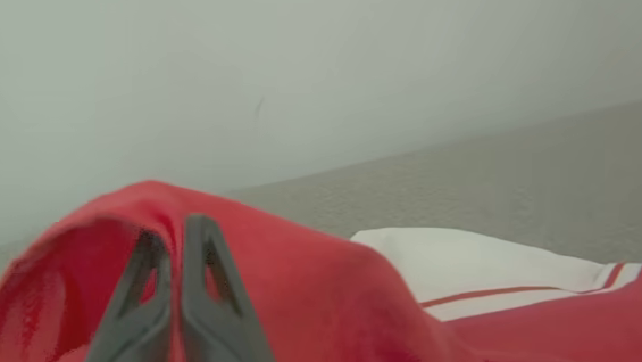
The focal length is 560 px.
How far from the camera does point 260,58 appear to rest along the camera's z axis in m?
0.549

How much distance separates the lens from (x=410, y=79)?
2.144ft

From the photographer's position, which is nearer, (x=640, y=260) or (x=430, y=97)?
(x=640, y=260)

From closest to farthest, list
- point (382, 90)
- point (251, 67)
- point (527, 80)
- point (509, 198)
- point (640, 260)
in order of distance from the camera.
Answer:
1. point (640, 260)
2. point (509, 198)
3. point (251, 67)
4. point (382, 90)
5. point (527, 80)

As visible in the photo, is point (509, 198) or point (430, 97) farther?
point (430, 97)

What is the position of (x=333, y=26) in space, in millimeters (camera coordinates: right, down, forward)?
(9, -150, 578)

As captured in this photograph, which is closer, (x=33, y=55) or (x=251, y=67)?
(x=33, y=55)

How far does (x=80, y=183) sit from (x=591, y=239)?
16.01 inches

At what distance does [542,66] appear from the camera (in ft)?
2.437

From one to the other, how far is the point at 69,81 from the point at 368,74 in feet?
1.018

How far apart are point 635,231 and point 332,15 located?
31.3 centimetres

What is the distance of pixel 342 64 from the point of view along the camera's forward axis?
601mm

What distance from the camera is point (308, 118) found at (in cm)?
60.6

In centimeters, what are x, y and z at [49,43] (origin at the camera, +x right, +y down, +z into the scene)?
(-22.5, -11.9, 43.8)

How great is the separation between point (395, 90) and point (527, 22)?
172 millimetres

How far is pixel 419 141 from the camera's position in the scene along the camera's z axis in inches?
27.29

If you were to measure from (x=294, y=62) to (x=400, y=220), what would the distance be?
0.233m

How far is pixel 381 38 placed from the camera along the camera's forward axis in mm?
612

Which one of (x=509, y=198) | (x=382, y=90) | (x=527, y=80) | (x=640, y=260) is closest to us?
(x=640, y=260)

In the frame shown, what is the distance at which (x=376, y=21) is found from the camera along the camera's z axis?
1.973 feet

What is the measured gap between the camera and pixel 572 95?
790 mm

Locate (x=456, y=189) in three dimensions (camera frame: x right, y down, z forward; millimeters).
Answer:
(97, 8, 459)

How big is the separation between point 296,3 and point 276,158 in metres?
0.156
